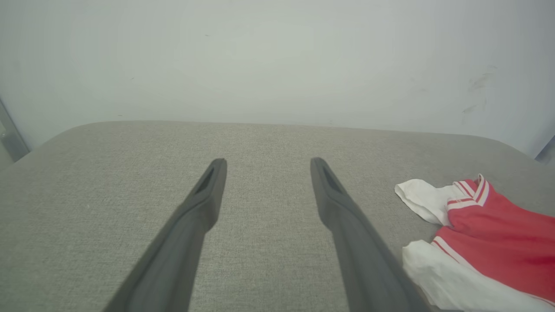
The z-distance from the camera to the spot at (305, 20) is 52.4 centimetres.
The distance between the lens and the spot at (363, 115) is 67.8 centimetres.
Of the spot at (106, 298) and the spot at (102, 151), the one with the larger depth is the spot at (102, 151).
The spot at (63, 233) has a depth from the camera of 21.3 centimetres.
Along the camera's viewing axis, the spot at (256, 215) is 25.3 centimetres out.
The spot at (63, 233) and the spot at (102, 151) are 16.7 centimetres apart.
